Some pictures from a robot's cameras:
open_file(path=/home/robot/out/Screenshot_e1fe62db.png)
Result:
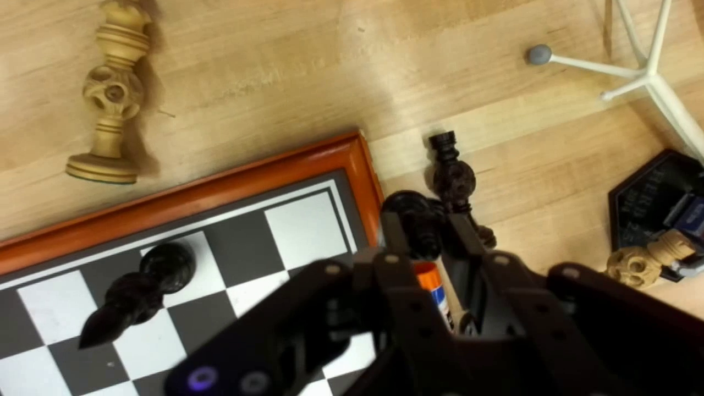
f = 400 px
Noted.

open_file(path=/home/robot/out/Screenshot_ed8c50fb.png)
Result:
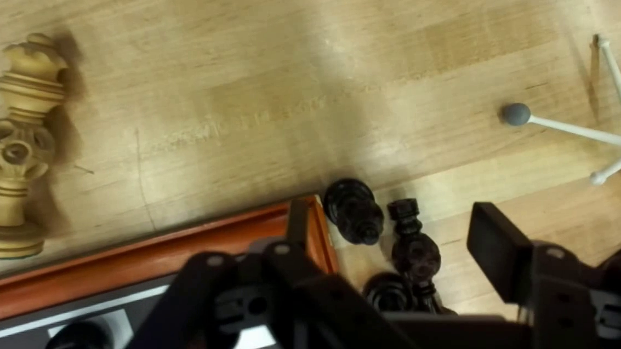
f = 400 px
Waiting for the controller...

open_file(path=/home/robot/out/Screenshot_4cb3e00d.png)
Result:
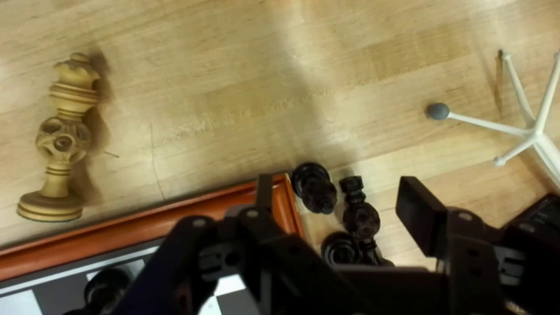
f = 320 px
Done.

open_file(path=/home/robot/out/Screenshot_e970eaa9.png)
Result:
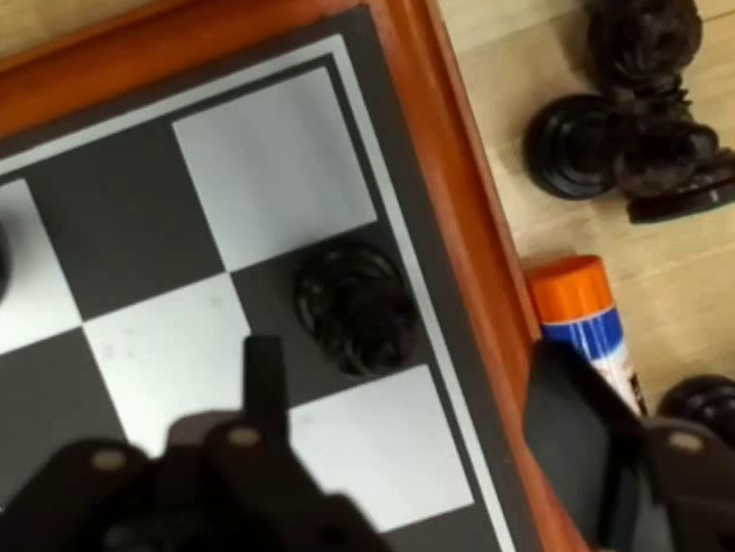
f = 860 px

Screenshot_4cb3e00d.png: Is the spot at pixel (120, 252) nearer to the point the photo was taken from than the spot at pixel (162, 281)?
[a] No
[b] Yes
[a]
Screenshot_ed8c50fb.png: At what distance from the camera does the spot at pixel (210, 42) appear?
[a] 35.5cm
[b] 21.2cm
[b]
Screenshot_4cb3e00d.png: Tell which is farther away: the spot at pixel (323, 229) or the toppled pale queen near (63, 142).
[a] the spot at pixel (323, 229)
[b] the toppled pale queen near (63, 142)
[a]
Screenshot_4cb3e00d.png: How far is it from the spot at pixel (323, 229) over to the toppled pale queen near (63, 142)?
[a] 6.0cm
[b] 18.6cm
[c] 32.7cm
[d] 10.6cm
[b]
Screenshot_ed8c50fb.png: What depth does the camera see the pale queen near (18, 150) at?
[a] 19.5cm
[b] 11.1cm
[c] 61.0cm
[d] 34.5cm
[a]
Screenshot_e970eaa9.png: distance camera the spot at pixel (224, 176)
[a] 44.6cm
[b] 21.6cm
[b]
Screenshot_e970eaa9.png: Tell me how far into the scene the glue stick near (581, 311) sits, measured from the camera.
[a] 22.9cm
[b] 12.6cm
[a]
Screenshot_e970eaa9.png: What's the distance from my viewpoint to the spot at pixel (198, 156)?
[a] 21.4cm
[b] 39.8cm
[a]
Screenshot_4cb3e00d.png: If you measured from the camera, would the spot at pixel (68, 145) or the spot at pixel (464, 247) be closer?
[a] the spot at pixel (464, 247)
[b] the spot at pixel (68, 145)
[a]
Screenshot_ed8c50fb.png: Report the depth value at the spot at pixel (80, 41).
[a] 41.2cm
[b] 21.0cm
[b]
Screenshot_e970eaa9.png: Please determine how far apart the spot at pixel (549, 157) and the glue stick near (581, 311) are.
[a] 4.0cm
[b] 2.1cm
[a]
